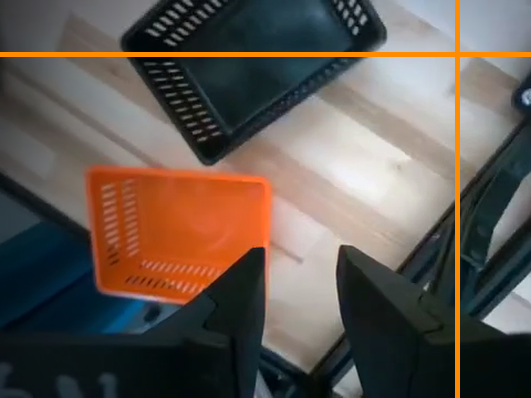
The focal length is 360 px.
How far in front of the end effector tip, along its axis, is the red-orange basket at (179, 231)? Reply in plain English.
In the gripper's forward direction, the gap from the tips to the red-orange basket at (179, 231) measures 22.0 cm.
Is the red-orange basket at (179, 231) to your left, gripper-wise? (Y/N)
Y
